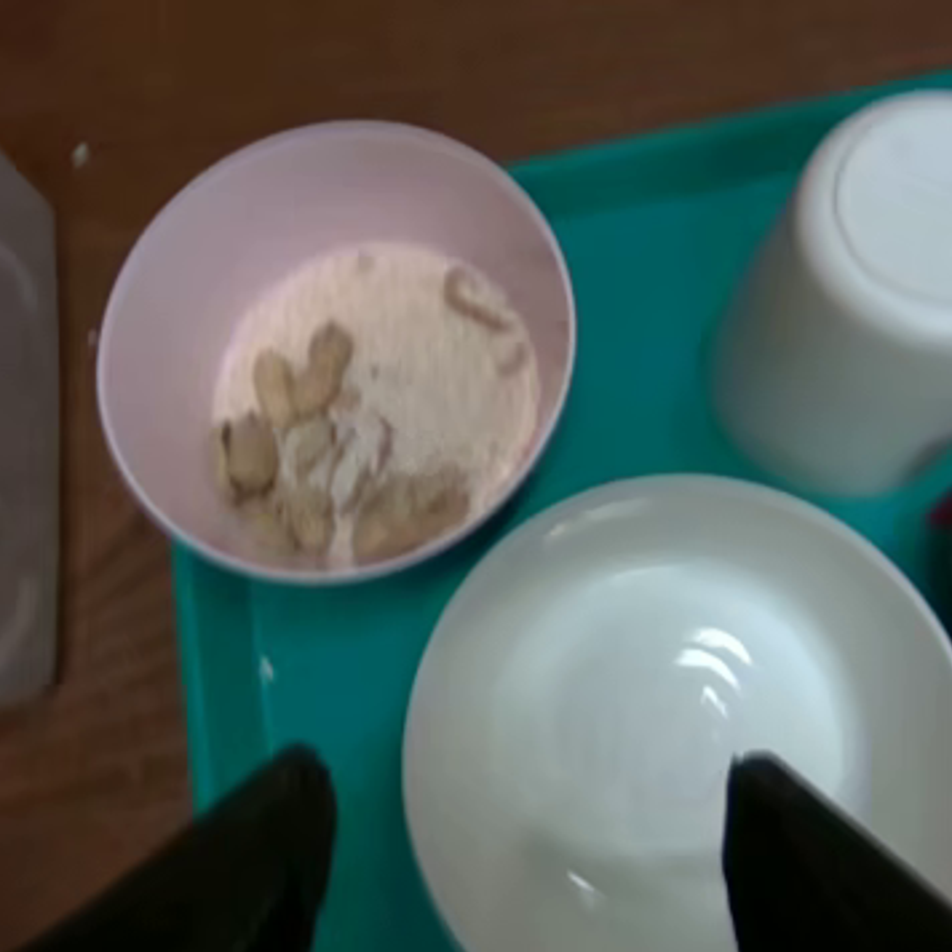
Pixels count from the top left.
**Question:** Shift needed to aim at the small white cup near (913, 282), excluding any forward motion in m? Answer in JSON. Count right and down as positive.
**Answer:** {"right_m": 0.07, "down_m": -0.03}

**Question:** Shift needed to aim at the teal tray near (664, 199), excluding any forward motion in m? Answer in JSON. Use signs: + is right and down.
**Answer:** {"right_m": 0.04, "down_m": -0.03}

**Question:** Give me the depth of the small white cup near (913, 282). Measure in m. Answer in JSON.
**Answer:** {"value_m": 0.16}

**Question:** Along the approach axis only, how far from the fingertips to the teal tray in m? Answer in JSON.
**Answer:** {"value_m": 0.21}

